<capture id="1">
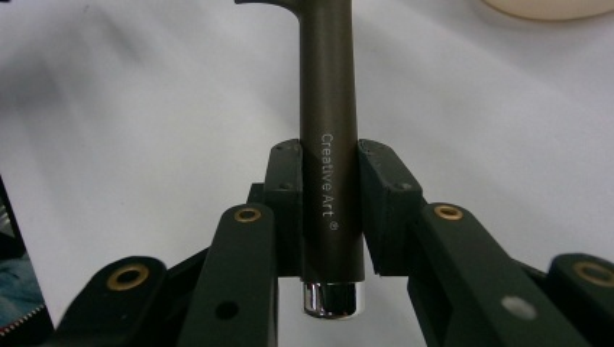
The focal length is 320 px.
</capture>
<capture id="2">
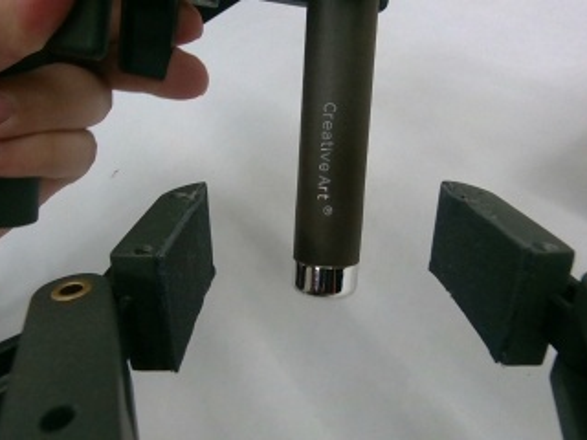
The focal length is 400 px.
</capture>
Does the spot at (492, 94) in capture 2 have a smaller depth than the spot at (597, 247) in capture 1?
No.
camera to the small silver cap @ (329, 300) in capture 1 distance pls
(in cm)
7.9 centimetres.
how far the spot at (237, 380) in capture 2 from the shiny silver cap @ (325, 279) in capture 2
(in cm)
10.0 centimetres.
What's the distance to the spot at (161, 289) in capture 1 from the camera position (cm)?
5.7 centimetres.
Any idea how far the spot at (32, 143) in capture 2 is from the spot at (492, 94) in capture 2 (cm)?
24.3 centimetres.
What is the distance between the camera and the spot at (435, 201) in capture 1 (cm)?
15.0 centimetres.
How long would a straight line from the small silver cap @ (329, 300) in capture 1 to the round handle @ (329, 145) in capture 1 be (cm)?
4.0 centimetres.
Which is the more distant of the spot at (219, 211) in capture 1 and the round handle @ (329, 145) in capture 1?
The spot at (219, 211) in capture 1.
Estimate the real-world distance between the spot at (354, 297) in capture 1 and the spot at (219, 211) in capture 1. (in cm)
11.4 centimetres.
